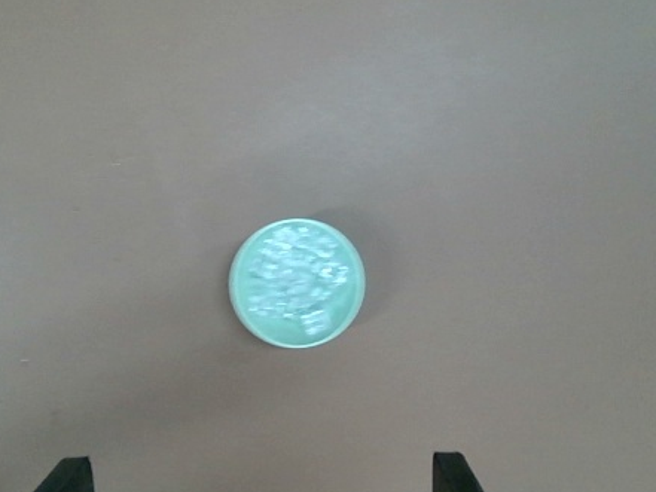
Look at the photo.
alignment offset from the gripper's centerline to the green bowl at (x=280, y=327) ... 0.008m to the left / 0.069m down
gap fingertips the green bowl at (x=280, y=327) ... 0.447m
